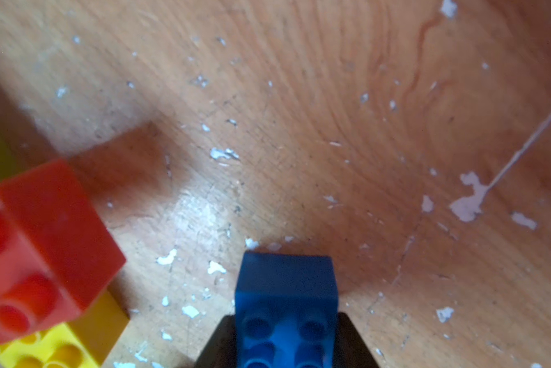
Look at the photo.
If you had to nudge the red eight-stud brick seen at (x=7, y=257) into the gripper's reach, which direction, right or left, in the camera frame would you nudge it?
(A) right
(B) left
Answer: (A)
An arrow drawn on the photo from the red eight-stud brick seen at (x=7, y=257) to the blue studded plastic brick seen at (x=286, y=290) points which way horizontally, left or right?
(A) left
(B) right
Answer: (B)
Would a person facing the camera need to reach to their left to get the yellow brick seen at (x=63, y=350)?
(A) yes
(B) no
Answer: (B)
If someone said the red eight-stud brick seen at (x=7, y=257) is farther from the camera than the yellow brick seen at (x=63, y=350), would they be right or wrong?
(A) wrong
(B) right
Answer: (A)
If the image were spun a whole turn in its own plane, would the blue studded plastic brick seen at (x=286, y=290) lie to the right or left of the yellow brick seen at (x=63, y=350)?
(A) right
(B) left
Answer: (A)
